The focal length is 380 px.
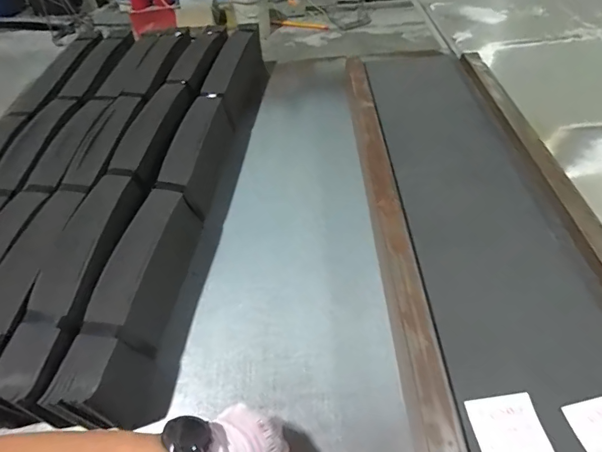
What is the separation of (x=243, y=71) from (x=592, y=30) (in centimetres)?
104.9

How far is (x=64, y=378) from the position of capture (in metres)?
0.440

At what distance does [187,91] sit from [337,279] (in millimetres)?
534

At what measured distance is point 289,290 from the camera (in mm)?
645

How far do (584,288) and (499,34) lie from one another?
1.233m

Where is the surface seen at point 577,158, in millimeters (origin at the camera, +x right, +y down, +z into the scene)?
(569, -139, 792)

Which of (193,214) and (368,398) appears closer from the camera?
(368,398)

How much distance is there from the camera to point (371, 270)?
64.6 cm

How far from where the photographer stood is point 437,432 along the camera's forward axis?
0.421m

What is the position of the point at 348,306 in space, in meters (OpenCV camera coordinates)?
(0.075, 0.127, 0.607)

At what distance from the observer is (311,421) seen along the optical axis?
0.505 metres

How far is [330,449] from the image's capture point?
0.489 meters

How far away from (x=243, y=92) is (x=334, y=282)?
1.867 ft

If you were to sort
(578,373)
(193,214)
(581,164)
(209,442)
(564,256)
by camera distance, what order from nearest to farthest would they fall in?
(209,442), (578,373), (564,256), (193,214), (581,164)

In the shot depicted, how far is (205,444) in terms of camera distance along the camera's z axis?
0.358m

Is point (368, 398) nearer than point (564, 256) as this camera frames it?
Yes

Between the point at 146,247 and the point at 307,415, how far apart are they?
32.4 cm

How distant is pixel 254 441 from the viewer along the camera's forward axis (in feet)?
1.288

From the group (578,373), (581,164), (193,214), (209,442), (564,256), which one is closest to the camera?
(209,442)

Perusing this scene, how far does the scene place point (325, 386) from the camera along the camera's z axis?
0.534 metres

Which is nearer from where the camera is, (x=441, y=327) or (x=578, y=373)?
(x=578, y=373)

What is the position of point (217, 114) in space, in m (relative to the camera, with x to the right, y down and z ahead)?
(-0.176, -0.237, 0.814)

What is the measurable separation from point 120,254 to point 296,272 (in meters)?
0.278
